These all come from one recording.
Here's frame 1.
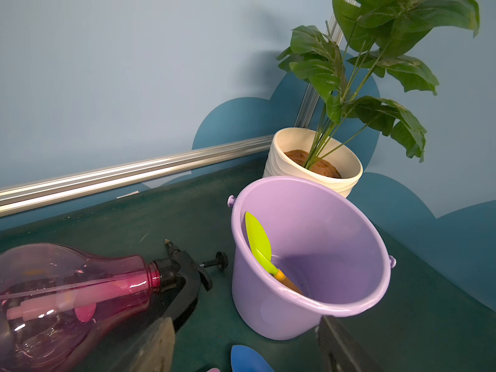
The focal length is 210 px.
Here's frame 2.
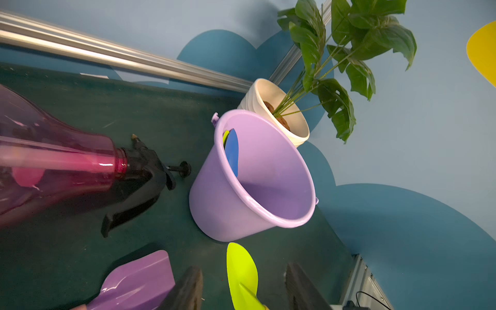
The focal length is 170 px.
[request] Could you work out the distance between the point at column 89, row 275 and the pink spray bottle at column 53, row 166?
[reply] 13.7 centimetres
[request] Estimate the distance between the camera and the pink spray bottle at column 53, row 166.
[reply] 18.5 centimetres
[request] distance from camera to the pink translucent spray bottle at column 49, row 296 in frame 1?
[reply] 19.9 centimetres
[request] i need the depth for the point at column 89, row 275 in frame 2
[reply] 22.3 centimetres
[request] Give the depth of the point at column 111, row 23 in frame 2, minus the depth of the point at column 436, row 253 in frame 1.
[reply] -22.5 centimetres
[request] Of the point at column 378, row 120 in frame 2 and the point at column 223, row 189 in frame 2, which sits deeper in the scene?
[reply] the point at column 378, row 120 in frame 2
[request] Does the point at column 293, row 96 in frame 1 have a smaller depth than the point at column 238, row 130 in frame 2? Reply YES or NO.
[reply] NO
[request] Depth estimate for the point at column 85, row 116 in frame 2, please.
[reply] 31.5 centimetres
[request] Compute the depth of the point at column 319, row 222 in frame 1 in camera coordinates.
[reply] 36.3 centimetres
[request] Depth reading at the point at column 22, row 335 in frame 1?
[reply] 17.9 centimetres
